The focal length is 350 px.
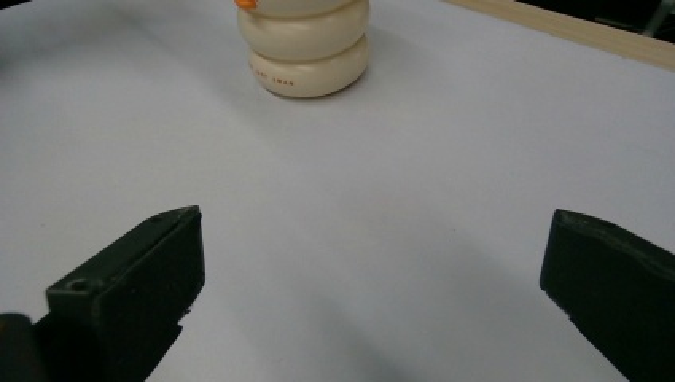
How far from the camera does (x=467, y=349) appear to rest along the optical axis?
153 mm

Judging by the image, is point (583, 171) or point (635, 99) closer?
point (583, 171)

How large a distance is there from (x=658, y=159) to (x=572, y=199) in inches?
2.66

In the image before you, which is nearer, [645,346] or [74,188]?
[645,346]

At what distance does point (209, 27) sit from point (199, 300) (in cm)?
31.5

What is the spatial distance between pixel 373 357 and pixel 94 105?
1.013 ft

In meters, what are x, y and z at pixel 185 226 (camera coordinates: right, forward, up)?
(-0.034, 0.077, -0.008)

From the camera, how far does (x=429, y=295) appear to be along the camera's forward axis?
17.0 cm

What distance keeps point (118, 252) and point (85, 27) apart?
0.472 meters

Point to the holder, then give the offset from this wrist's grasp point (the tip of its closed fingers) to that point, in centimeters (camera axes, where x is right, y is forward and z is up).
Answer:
(304,48), offset (-3.1, 13.0, 10.7)

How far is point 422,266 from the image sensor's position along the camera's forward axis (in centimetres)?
18.0

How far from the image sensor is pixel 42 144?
10.75 inches

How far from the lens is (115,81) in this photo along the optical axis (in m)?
0.323

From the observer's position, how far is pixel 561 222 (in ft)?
0.258

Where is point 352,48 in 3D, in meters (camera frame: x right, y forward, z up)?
(0.012, 0.262, 0.108)

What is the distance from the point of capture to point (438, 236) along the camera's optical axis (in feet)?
0.625

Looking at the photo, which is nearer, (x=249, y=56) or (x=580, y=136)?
(x=580, y=136)

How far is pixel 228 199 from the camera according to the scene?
0.725ft
